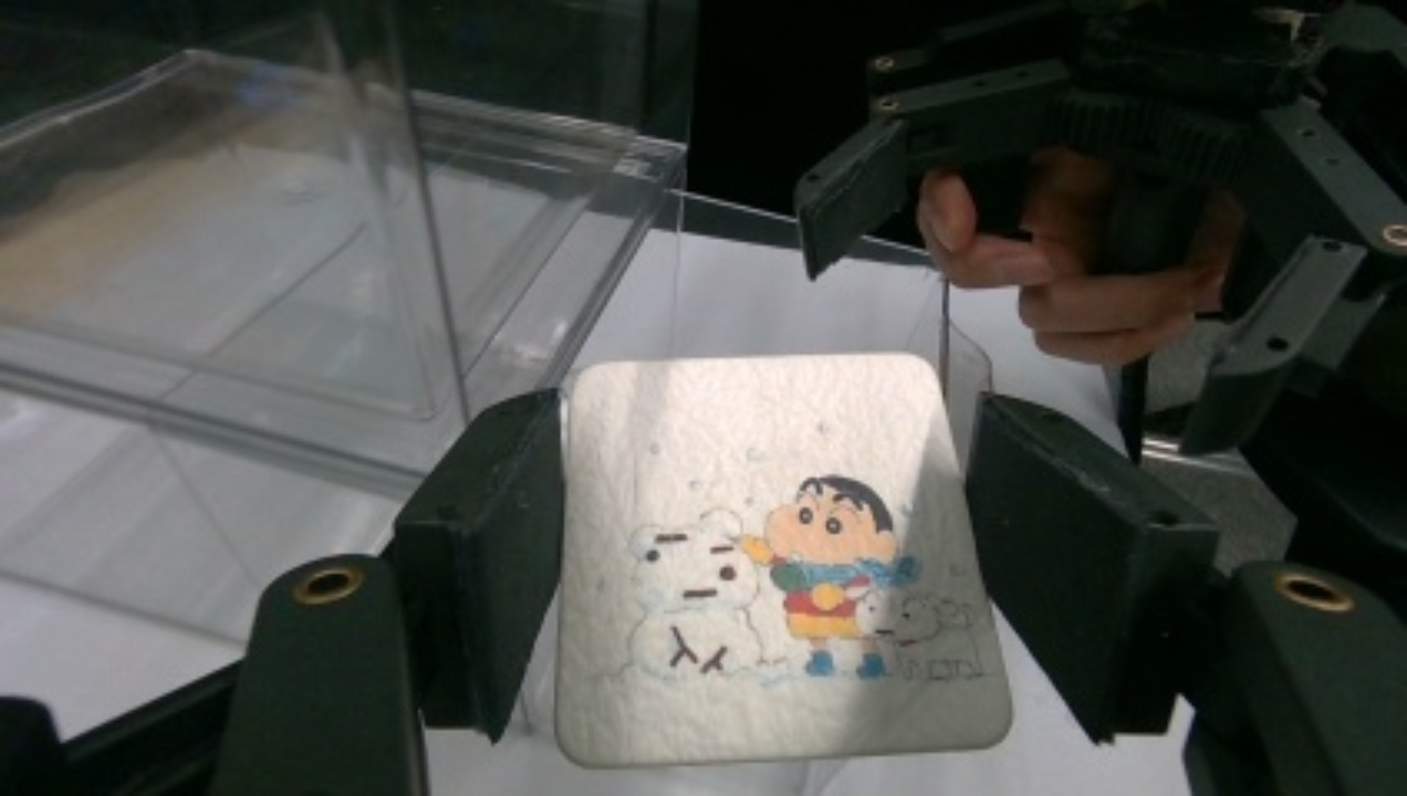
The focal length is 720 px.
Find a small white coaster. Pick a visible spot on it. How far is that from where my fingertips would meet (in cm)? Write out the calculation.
Where the fingertips would meet: pixel (765, 445), depth ≈ 11.4 cm
Small white coaster: pixel (778, 635), depth ≈ 8.2 cm
Forward = object depth - fingertip depth = 8.2 - 11.4 = -3.2 cm
Right of the fingertips ≈ -0.1 cm
Down from the fingertips ≈ 2.0 cm
Total distance = √(forward² + right² + down²) = √((-3.2)² + (-0.1)² + 2.0²) = 3.8 cm
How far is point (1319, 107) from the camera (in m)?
0.154
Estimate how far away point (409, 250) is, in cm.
10.3
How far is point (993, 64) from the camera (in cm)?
18.8
